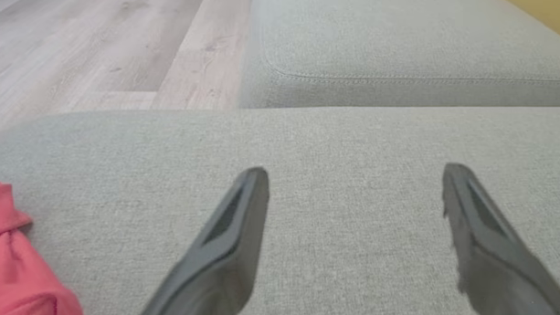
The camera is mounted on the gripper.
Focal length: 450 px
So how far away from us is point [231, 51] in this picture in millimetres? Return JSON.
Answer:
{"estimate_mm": 1556}
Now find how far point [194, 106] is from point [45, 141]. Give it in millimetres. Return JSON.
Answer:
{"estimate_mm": 834}
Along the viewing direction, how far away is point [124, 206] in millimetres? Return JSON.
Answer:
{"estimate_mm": 313}
